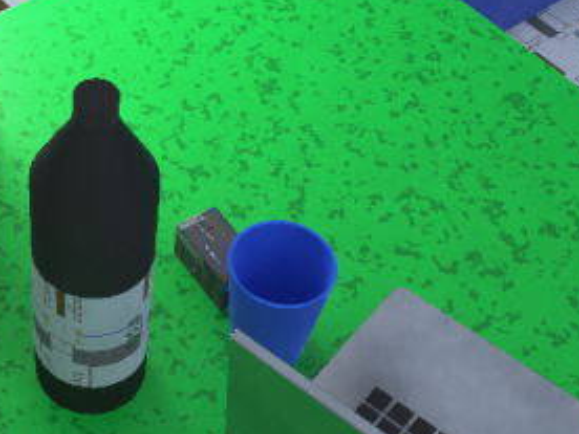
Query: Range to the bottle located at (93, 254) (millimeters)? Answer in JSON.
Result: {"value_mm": 841}
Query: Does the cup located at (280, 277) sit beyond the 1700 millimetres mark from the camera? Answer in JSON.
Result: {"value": false}
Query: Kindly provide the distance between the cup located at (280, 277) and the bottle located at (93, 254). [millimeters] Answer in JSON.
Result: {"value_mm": 240}
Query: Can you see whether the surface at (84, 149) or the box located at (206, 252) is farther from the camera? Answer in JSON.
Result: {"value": "box located at (206, 252)"}
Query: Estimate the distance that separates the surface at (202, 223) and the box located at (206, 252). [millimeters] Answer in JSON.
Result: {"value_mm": 30}
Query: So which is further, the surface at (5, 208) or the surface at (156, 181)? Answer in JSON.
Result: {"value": "surface at (5, 208)"}
